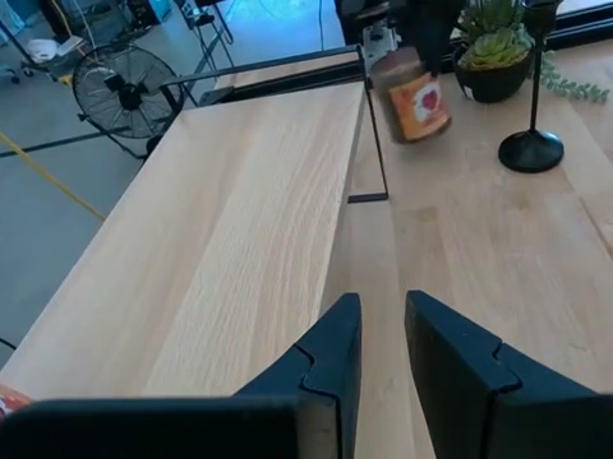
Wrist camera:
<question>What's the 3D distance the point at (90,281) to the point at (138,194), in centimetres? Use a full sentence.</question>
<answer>Taking depth into account, the point at (90,281) and the point at (138,194) are 8.8 cm apart.</answer>
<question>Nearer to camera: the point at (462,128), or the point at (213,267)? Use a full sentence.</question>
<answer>Comparing the point at (462,128) with the point at (213,267), the nearer to the camera is the point at (213,267).</answer>
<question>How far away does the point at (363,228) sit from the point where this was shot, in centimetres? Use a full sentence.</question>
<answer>The estimated depth of the point at (363,228) from the camera is 45.8 cm.</answer>
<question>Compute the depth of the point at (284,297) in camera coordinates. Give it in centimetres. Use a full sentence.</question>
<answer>The range from the camera to the point at (284,297) is 23.7 cm.</answer>
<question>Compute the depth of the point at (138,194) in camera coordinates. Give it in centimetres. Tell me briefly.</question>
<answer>The depth at the point at (138,194) is 35.5 cm.</answer>
